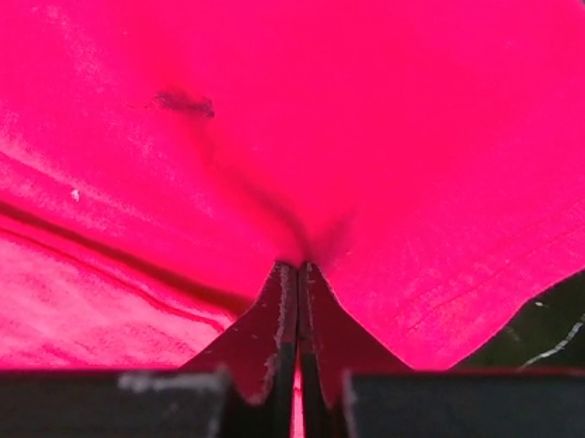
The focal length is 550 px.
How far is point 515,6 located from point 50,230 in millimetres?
119

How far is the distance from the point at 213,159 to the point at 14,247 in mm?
53

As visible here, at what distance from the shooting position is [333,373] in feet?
0.249

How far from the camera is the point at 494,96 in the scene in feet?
0.424

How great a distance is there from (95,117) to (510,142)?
99 mm

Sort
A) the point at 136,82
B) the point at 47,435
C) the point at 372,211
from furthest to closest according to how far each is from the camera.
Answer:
the point at 372,211 → the point at 136,82 → the point at 47,435

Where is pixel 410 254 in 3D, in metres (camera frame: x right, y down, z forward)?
(0.033, 0.010, 0.152)

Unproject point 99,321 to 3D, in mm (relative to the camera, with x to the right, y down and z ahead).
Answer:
(-52, 28, 151)

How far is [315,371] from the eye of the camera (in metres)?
0.079

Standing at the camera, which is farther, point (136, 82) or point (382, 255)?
point (382, 255)

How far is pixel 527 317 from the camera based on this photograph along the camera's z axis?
184 millimetres

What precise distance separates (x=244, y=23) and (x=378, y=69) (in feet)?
0.104

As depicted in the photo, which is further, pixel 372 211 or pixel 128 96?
pixel 372 211

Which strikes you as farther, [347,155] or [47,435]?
[347,155]

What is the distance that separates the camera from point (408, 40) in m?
0.119

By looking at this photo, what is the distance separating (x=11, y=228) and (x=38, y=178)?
0.61 inches

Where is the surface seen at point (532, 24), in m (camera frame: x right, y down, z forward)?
(0.053, -0.043, 0.120)

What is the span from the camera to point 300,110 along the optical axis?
0.127 meters

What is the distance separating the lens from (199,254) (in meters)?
0.144

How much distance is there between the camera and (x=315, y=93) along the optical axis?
0.411ft

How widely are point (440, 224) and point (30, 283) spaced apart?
10.7cm

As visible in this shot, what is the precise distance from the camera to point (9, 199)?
12.8cm

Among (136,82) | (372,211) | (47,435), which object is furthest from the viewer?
(372,211)
